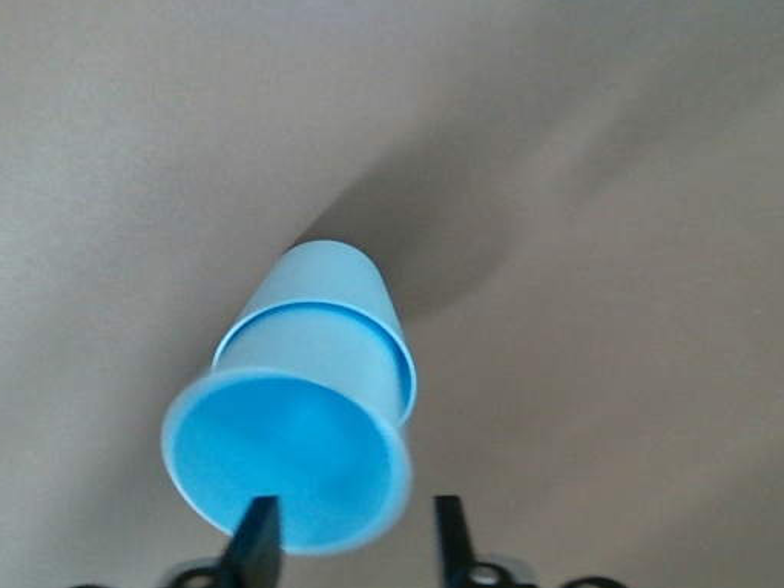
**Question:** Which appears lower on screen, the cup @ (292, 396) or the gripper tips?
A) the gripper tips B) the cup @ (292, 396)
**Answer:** A

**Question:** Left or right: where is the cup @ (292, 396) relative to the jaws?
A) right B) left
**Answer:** B

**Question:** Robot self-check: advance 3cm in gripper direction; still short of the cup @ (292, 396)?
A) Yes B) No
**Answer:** A

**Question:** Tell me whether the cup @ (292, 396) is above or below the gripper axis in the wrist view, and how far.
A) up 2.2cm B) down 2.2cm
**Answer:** A

